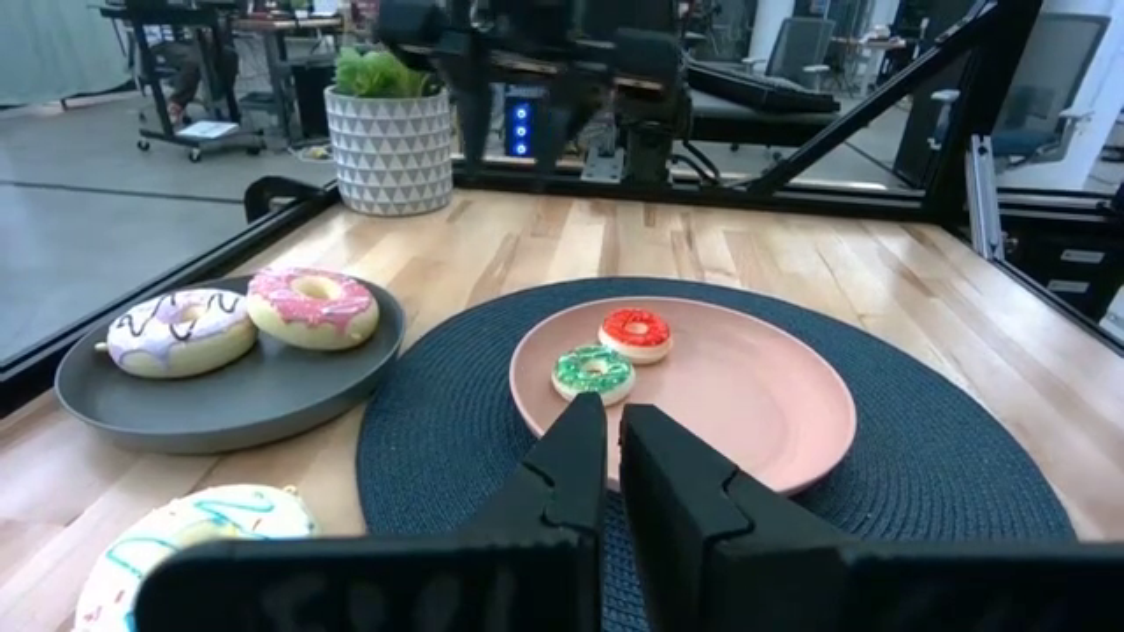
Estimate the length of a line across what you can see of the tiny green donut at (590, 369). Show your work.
Actual size ≈ 4.8 cm
Edges: (555, 368), (633, 368)
Size in pixels = 633 - 555 = 78 px
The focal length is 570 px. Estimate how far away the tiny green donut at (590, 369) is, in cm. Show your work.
Distance = focal length · actual size / size in pixels = 570 · 4.8 / 78 = 35.1 cm
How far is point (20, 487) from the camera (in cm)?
29.3
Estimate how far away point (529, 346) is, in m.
0.360
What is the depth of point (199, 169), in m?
3.540
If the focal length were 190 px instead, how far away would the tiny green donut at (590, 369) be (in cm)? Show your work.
Distance = focal length · actual size / size in pixels = 190 · 4.8 / 78 = 11.7 cm
